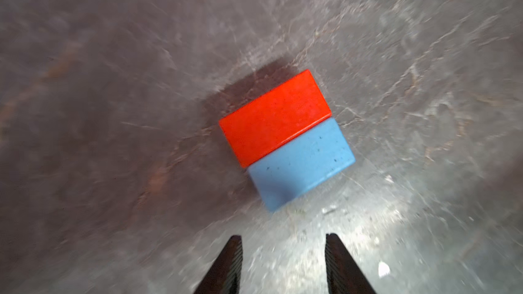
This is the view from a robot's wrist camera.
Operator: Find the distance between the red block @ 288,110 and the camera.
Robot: 119 mm.
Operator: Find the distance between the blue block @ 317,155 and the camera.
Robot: 120 mm.
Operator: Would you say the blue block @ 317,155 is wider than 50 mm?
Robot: No.
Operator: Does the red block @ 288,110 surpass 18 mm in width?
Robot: Yes.
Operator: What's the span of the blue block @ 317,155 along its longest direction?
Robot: 57 mm.
